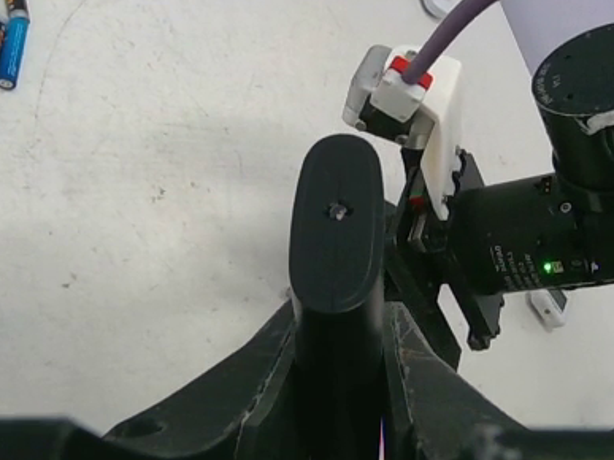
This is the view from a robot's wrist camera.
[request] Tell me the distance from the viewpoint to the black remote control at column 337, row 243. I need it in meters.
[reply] Roughly 0.092 meters.
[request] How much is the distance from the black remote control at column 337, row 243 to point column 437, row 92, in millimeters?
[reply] About 194 millimeters.
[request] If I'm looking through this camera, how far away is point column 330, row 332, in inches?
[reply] Approximately 3.4 inches.
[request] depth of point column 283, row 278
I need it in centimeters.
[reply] Roughly 42.0 centimeters from the viewpoint.
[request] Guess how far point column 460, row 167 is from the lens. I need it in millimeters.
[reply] Point column 460, row 167 sits about 317 millimeters away.
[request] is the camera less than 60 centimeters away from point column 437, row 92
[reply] yep
